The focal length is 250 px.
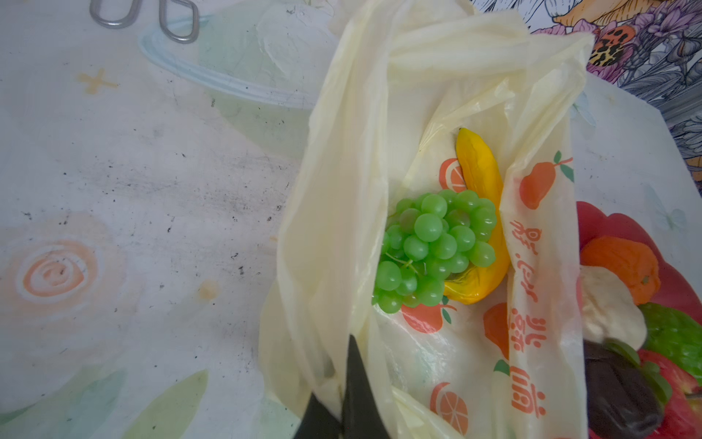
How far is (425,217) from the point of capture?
17.7 cm

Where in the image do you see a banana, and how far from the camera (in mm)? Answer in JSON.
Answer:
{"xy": [483, 178], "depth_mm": 254}

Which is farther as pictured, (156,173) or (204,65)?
(204,65)

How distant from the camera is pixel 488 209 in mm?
199

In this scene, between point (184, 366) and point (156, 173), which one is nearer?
point (184, 366)

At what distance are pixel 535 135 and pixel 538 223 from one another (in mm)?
80

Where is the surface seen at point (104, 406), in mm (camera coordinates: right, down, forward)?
(-131, 100, 135)

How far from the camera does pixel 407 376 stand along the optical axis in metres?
0.19

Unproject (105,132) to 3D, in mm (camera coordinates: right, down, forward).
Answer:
(-171, -53, 178)

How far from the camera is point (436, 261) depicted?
7.10 inches

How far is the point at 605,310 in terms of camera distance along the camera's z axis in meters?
0.20

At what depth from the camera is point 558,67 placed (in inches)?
8.26

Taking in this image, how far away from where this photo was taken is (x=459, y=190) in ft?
0.89

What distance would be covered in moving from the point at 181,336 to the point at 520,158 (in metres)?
0.31

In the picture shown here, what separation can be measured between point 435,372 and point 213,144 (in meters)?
0.25

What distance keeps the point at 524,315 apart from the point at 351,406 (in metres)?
0.19

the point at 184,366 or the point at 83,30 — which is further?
the point at 83,30

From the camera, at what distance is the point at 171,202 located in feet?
0.58
